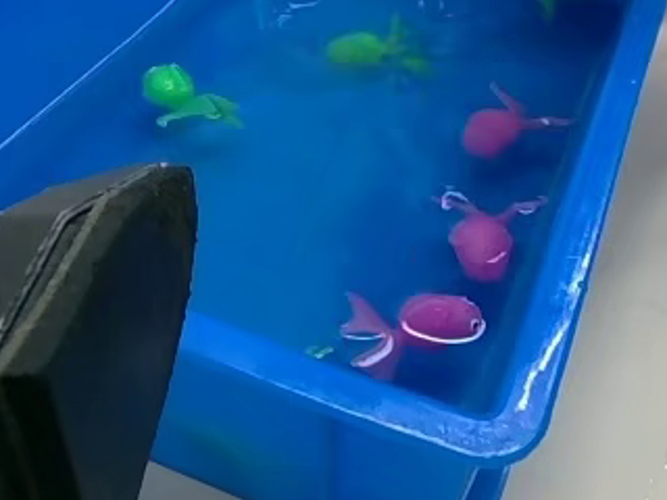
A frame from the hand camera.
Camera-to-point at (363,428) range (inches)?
6.0

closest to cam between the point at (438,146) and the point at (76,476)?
point at (76,476)

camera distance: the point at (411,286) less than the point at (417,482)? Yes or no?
no

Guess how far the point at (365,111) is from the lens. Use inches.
11.8

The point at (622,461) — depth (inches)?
8.9

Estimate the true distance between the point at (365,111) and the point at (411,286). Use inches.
3.3

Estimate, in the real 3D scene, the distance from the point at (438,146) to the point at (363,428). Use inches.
6.1

